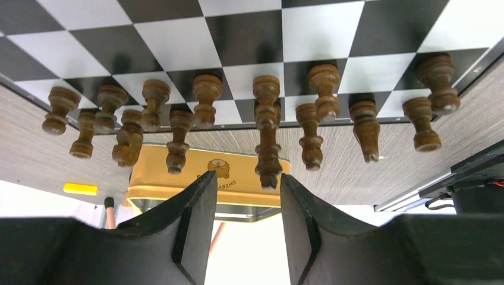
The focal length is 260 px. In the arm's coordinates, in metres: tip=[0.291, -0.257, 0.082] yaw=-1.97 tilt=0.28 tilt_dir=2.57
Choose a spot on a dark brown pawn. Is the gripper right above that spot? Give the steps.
Dark brown pawn: at (436, 68)
Where the gripper would land: (250, 105)
Offset right in the picture ≈ 0.089 m
Offset up in the picture ≈ 0.048 m
Picture right, in the arm's axes = (cos(yaw), sin(yaw)) = (cos(-1.97), sin(-1.97)) = (-0.389, -0.921)
Picture up, in the arm's axes = (-sin(yaw), cos(yaw)) = (0.921, -0.389)
Move = offset right × picture right + offset up × picture up = 0.089 × (-0.389, -0.921) + 0.048 × (0.921, -0.389) = (0.010, -0.101) m
Target = tip + move = (0.291, -0.257) + (0.010, -0.101) = (0.301, -0.358) m
Distance to move = √(0.010² + (-0.101)²) = 0.101 m
Lined up (within 0.02 m)? 0.101 ≥ 0.02, so no
